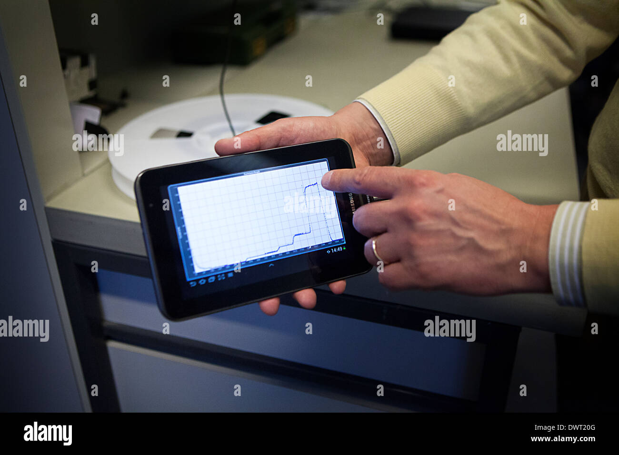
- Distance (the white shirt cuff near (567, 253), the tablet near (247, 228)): 24.9 centimetres
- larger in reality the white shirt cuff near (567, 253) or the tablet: the tablet
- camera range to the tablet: 53.3 centimetres
